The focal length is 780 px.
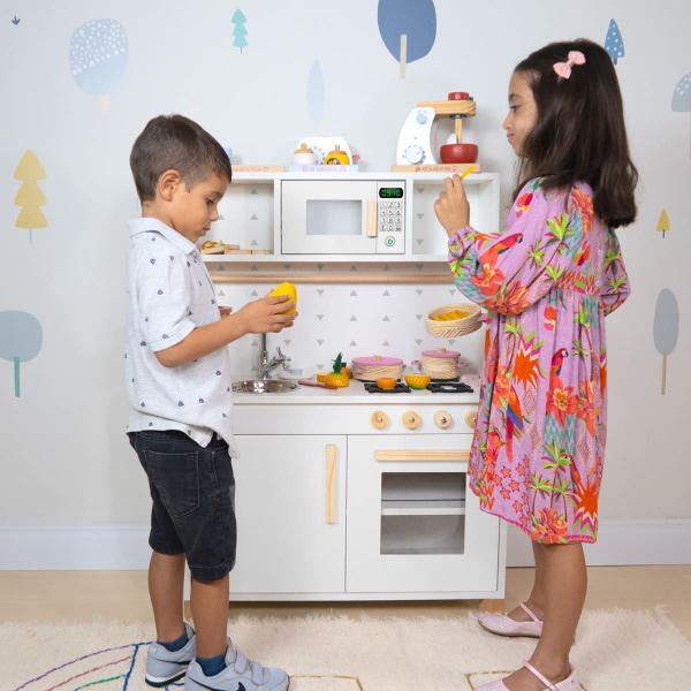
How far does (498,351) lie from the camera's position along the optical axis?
1.73m

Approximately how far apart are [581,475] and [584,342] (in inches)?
10.8

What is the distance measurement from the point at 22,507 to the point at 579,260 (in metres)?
1.90

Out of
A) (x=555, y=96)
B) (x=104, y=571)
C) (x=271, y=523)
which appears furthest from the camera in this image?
(x=104, y=571)

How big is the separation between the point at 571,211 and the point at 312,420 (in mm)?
898

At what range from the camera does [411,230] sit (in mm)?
2283

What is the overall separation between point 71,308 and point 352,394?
0.97 m

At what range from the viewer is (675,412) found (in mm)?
2566

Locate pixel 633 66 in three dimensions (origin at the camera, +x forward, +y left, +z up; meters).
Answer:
(2.44, -0.90, 0.87)

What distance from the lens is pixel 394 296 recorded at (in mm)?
2477

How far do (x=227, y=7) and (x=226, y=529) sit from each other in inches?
63.3

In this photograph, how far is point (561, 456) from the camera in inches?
63.1

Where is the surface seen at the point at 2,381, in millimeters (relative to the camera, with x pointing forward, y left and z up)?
(2471, 1083, -115)

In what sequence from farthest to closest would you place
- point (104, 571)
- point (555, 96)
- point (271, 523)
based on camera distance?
point (104, 571) → point (271, 523) → point (555, 96)

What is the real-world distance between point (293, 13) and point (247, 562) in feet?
5.33

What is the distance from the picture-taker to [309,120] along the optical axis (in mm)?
2408

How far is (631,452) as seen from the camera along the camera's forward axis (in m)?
2.57

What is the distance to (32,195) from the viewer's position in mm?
2404

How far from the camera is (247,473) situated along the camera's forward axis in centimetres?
209

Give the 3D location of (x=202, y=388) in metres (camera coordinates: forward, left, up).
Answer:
(1.53, 0.28, -0.08)

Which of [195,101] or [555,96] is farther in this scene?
[195,101]

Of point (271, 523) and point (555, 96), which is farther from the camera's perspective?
point (271, 523)

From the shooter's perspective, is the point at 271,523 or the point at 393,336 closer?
the point at 271,523
